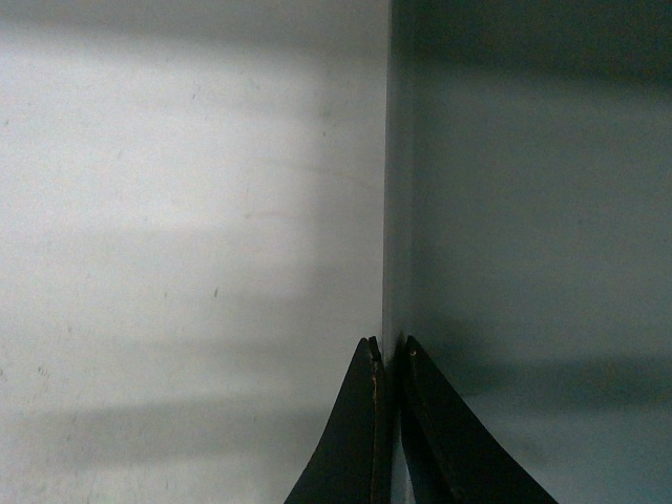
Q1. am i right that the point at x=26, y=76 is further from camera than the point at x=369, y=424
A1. Yes.

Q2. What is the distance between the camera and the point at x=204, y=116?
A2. About 10.8 cm.

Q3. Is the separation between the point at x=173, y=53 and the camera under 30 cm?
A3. Yes.

